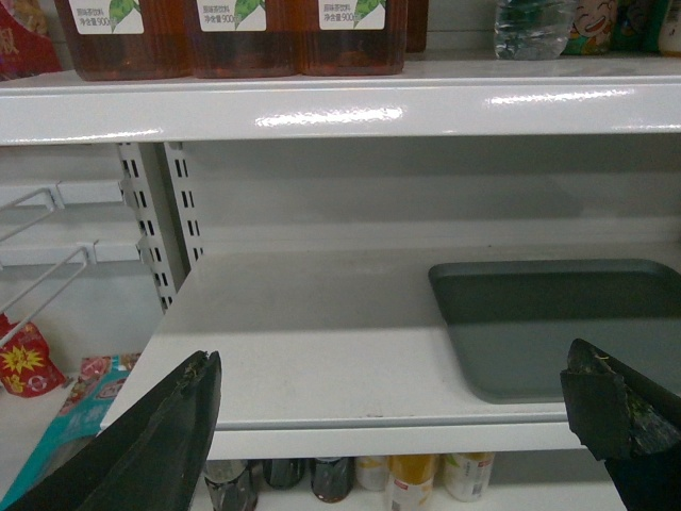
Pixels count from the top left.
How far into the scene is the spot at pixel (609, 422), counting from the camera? ~0.085 m
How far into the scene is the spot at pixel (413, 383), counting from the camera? ~0.428 m
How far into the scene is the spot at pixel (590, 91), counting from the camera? ~0.243 m
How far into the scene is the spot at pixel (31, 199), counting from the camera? ~0.590 m
